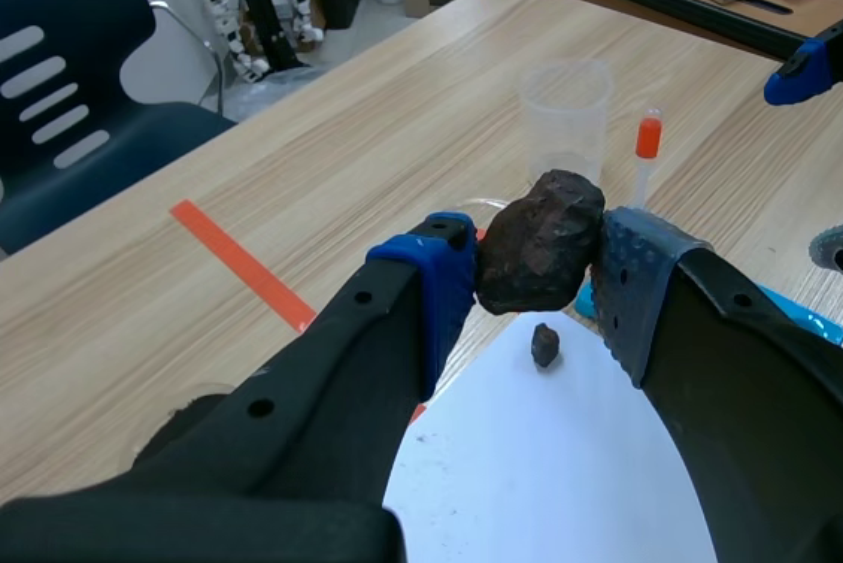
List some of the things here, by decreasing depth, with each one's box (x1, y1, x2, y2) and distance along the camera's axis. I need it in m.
- clear plastic cup: [519, 60, 613, 184], 0.502 m
- small dark stone: [531, 323, 560, 369], 0.384 m
- orange-capped tube: [631, 108, 662, 209], 0.321 m
- blue plastic object: [764, 39, 834, 106], 0.286 m
- blue plastic object: [366, 212, 476, 400], 0.124 m

